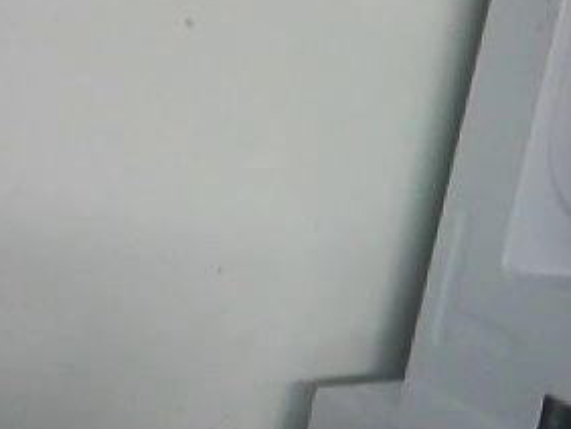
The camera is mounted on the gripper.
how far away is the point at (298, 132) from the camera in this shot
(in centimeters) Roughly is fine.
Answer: Maybe 29 centimeters.
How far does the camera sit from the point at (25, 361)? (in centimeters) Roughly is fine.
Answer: Depth: 25 centimeters.
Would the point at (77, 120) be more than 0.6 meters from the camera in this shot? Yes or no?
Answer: No
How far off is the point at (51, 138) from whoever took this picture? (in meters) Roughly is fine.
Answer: Roughly 0.25 meters from the viewpoint.
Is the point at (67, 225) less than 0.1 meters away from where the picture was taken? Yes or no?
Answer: No
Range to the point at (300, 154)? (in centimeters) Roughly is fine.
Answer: 29 centimeters or so.
